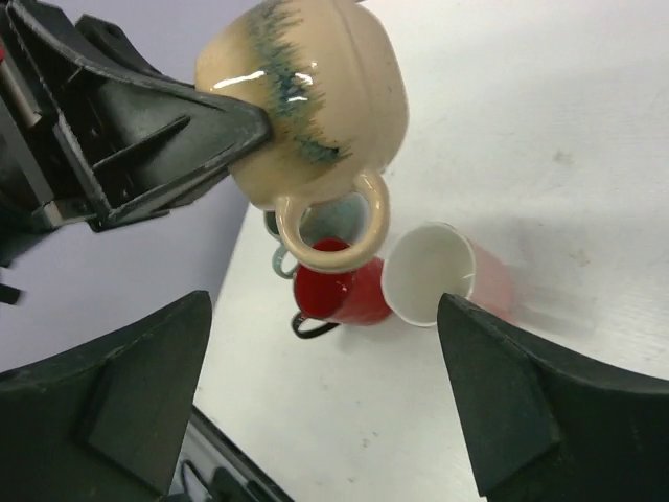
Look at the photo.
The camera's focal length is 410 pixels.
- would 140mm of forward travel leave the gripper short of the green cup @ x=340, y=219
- yes
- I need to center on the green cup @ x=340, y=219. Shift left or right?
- Right, judging by the image.
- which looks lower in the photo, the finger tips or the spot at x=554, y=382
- In the photo, the spot at x=554, y=382 appears lower than the finger tips.
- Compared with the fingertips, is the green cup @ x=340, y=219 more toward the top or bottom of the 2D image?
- The green cup @ x=340, y=219 is closer to the top edge than the fingertips.
